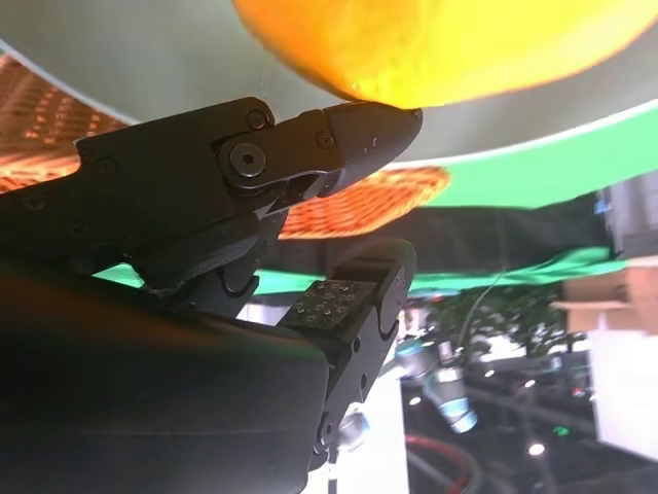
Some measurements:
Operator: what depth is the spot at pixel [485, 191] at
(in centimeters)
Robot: 57.3
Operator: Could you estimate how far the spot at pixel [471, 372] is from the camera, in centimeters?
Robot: 522.5
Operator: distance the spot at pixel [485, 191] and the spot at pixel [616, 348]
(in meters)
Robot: 2.318
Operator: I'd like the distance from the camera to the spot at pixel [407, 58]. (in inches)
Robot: 3.8
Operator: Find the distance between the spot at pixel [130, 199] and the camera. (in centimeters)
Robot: 6.9
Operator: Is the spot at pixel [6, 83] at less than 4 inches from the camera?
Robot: no
